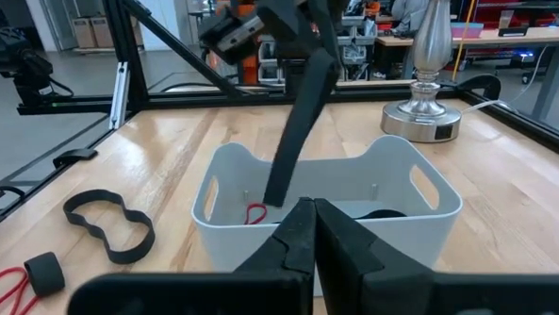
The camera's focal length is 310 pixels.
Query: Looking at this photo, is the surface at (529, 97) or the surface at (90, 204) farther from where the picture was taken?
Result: Seen from the camera, of the surface at (529, 97) and the surface at (90, 204) the further one is the surface at (529, 97).
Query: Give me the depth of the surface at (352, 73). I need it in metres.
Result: Along the camera's viewing axis, the surface at (352, 73) is 1.90 m out.
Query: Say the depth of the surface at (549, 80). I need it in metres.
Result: Relative to the camera, the surface at (549, 80) sits at a depth of 2.03 m.
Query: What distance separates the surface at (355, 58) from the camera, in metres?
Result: In this image, the depth of the surface at (355, 58) is roughly 1.83 m.
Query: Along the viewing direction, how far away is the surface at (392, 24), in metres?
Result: In camera coordinates, the surface at (392, 24) has a depth of 1.87 m.
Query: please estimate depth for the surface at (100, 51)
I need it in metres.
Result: The surface at (100, 51) is at a depth of 4.38 m.
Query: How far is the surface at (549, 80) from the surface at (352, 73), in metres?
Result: The straight-line distance between the surface at (549, 80) and the surface at (352, 73) is 1.37 m.
